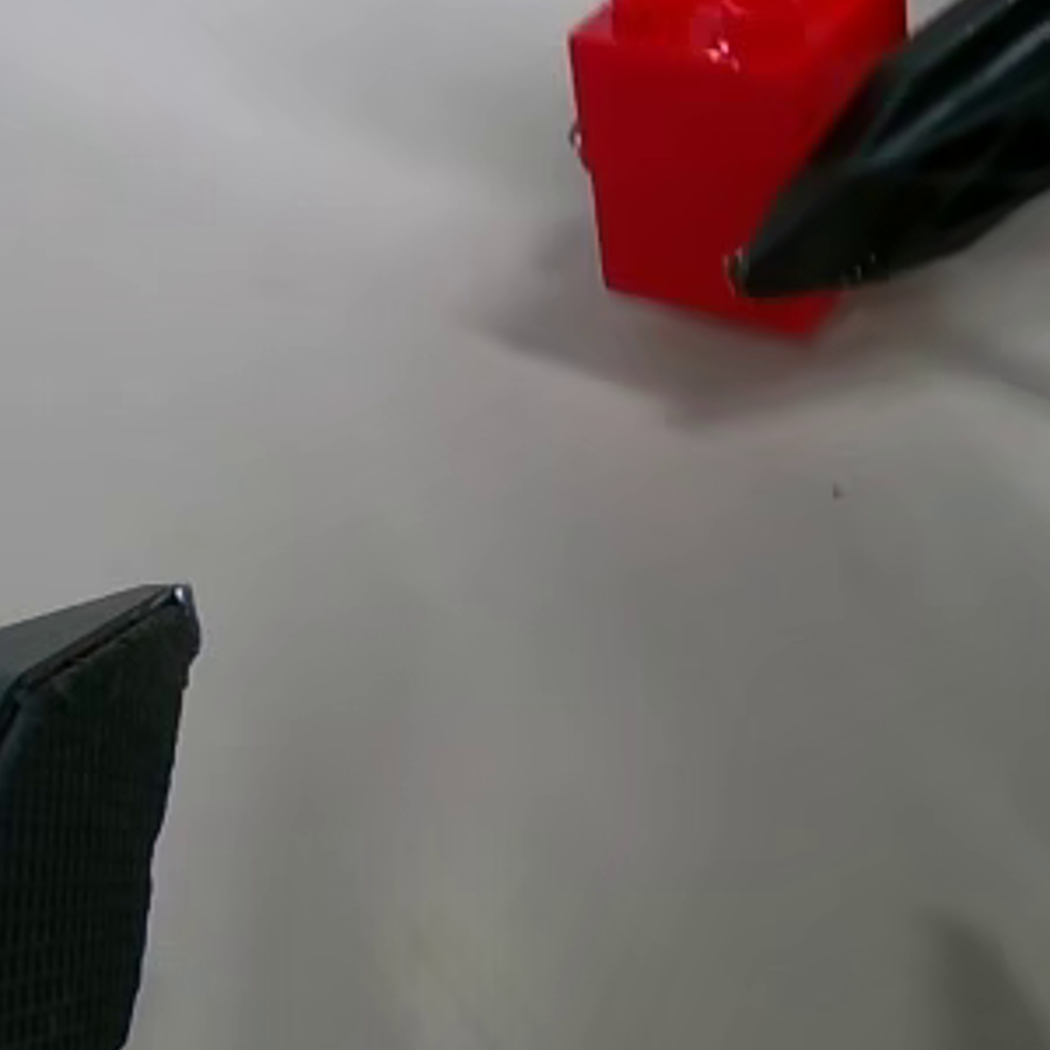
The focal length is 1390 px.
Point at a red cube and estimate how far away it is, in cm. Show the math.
Location: (736, 120)
Endpoints: (572, 65), (826, 132)
Size in the image = √((826 - 572)² + (132 - 65)²) = 263 px
Real size ≈ 3.1 cm
Distance = focal length × real size / size in the image = 1390 × 3.1 / 263 = 16.4 cm
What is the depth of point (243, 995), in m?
0.125
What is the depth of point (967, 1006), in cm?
11.8
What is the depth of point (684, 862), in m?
0.131
